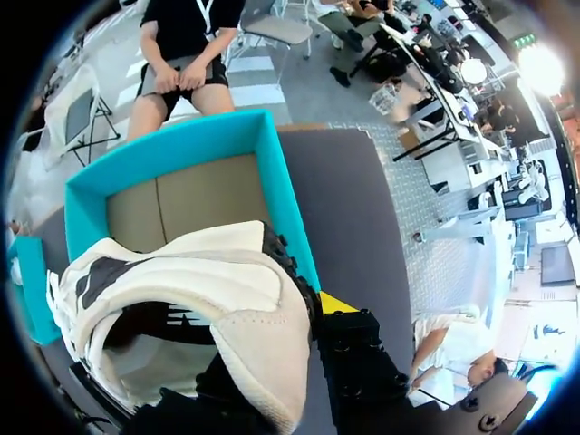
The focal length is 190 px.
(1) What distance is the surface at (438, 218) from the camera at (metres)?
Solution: 1.699 metres
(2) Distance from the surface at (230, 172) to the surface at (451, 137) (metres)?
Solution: 1.748 metres
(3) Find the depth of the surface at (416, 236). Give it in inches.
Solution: 59.0 inches
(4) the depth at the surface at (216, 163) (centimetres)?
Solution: 32.6 centimetres
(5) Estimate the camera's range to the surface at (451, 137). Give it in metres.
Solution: 1.144 metres
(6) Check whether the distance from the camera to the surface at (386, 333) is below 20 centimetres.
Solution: no
